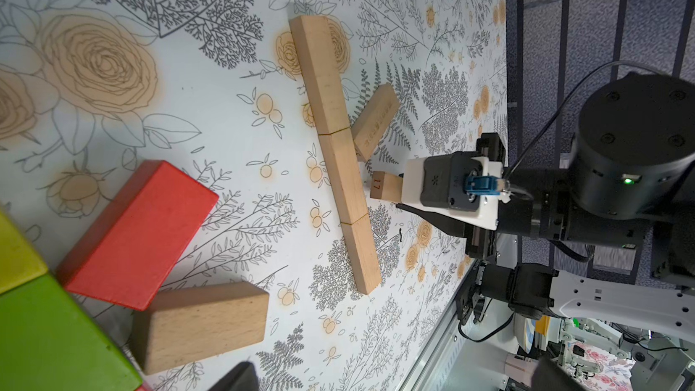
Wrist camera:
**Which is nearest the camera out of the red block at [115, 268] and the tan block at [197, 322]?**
Should be the red block.

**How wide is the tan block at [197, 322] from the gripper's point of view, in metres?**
I'd estimate 0.036 metres.

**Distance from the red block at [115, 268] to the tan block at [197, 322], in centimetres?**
4.4 centimetres or so.

